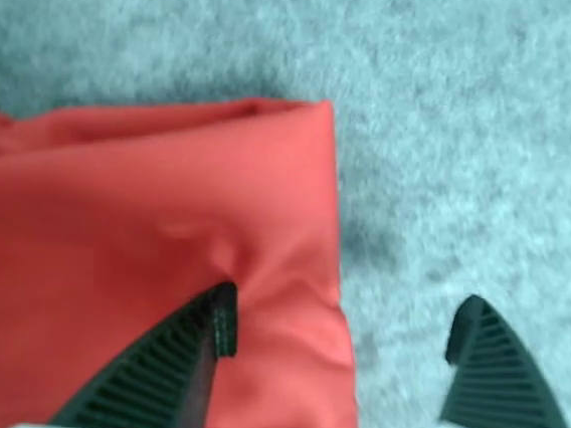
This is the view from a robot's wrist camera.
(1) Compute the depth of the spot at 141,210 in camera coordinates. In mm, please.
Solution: Close to 132 mm.
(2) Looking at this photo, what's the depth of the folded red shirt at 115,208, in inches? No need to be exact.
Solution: Depth: 5 in.
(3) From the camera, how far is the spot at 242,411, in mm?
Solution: About 137 mm from the camera.
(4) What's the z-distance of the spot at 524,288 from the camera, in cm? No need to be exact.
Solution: I'd say 14 cm.
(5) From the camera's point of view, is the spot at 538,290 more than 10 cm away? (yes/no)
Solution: yes
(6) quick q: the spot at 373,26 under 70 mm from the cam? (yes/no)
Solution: no
